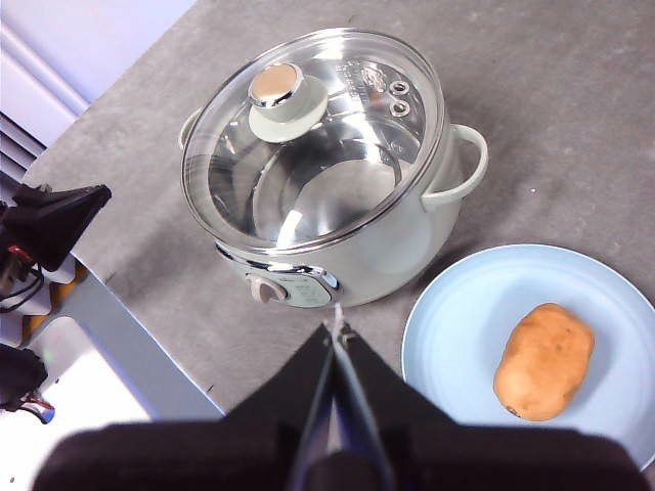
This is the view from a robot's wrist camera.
Q: Let me know the depth of the steamer at pixel [338, 256]. I need it in inches. No need to be exact.
A: around 14 in
Q: From the camera's viewpoint, is the spot at pixel [236, 158] closer in than the spot at pixel [540, 365]? (Y/N)
A: N
Q: Which one is more distant from the lens: the spot at pixel [278, 164] or the spot at pixel [361, 253]?
A: the spot at pixel [278, 164]
Q: how far away is the spot at pixel [489, 64] from the camera in this shot
I need it in inches. No need to be exact.
A: around 22 in
Q: Distance of the spot at pixel [344, 33] from the lens (inches)? No need to be exact.
A: around 17 in
Q: Given 6 in, is the spot at pixel [311, 383] nearer the camera than that? (Y/N)
A: Y
Q: Tell me the distance between the spot at pixel [311, 383] and the spot at pixel [361, 253]. I need it in inches. No need to be exact.
A: around 11 in
